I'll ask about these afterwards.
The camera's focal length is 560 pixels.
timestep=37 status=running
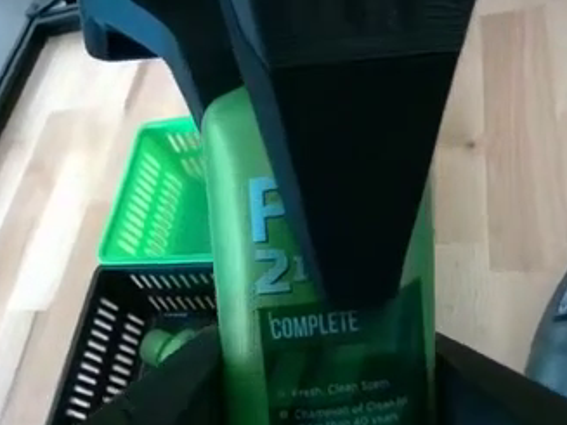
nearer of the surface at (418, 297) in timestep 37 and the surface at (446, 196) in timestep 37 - The surface at (418, 297) in timestep 37
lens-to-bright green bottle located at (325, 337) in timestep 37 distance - 8.4 cm
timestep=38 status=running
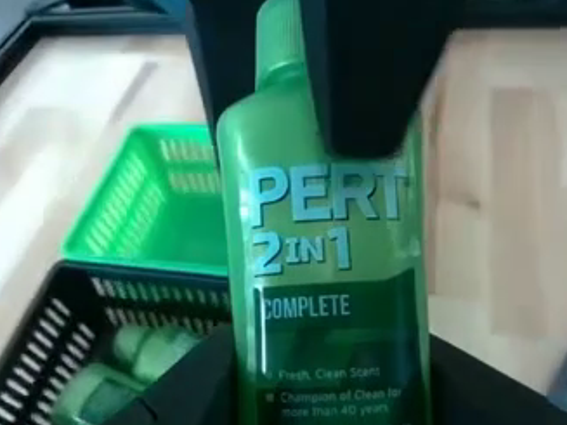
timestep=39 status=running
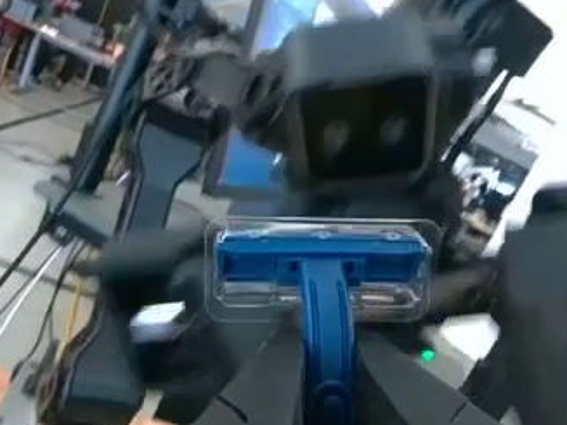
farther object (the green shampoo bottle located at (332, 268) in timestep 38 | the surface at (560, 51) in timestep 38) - The surface at (560, 51) in timestep 38
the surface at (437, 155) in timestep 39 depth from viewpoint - 19.1 cm
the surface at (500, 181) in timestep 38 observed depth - 36.7 cm
